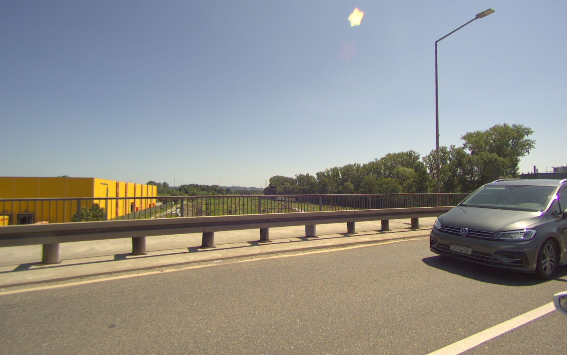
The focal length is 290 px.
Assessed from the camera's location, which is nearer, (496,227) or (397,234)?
(496,227)

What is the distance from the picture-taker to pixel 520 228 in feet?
16.3

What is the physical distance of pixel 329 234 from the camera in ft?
25.6

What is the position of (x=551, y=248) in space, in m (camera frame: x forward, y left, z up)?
(4.81, -4.40, -1.09)

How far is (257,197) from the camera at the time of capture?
381 inches

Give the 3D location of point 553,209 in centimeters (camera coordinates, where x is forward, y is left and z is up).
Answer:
(517, -476, -51)

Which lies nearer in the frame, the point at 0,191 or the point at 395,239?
the point at 395,239

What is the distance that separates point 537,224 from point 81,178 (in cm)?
9595

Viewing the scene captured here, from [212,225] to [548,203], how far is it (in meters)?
7.02

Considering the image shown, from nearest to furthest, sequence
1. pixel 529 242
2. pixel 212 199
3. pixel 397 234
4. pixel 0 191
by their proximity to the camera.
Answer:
pixel 529 242, pixel 397 234, pixel 212 199, pixel 0 191

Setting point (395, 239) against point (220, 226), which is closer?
point (220, 226)

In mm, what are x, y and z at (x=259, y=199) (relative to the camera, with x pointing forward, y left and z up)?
(9849, 900, -649)

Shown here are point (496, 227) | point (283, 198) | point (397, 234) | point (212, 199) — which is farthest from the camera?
point (283, 198)

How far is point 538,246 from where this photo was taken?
4752 mm

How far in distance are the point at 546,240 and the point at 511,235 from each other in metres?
0.47

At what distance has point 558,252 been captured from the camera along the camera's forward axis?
16.2 ft

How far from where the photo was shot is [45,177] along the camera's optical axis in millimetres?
77283

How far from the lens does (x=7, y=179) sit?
75.0 meters

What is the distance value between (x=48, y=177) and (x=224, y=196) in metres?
91.8

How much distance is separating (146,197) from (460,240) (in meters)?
7.63

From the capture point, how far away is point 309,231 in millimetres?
7396

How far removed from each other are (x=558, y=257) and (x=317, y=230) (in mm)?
5079

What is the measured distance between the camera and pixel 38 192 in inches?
3021
